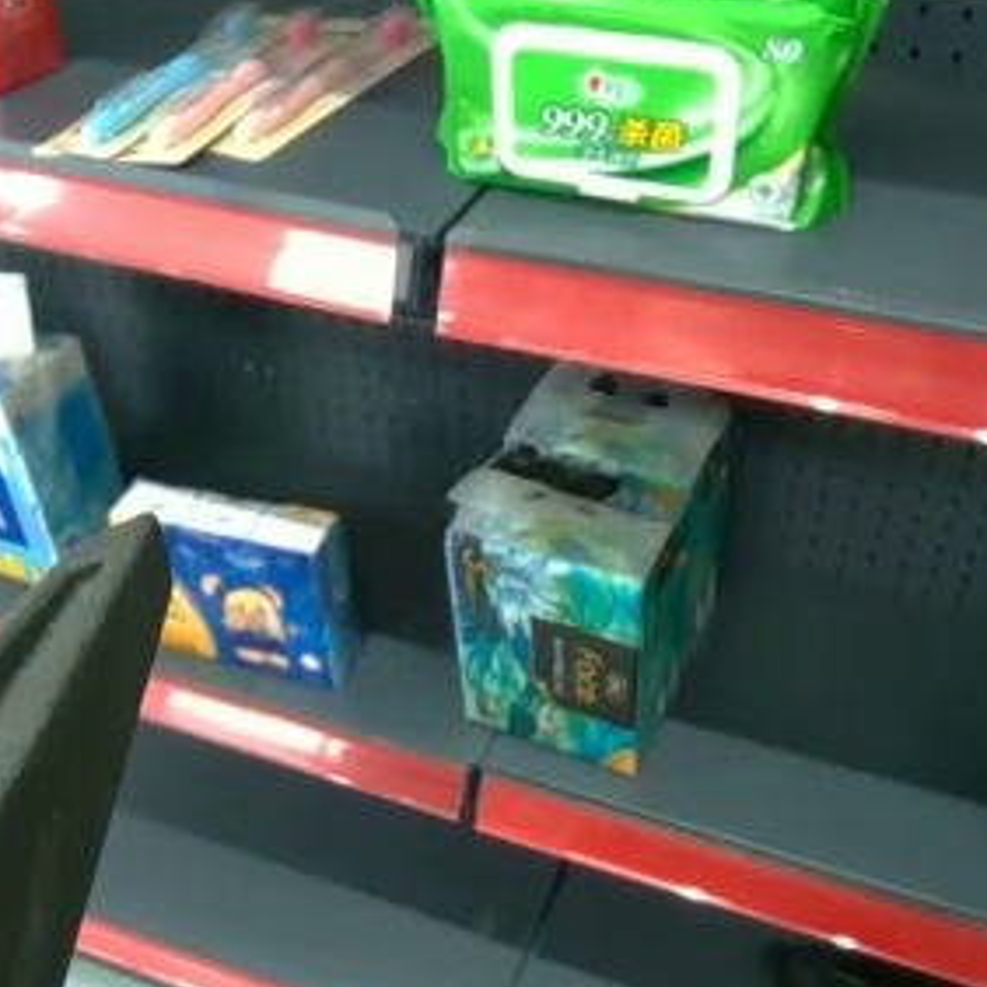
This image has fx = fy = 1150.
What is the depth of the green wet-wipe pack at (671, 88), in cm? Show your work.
Physical size ~ 18.1 cm
Edges: (441, 72), (839, 101)
Apparent size = sqrt((839 - 441)**2 + (101 - 72)**2) = 399 px
Depth = focal length * physical size / apparent size = 1150 * 18.1 / 399 = 52.2 cm
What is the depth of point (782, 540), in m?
0.888
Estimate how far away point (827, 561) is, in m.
0.884
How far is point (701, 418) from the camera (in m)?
0.767
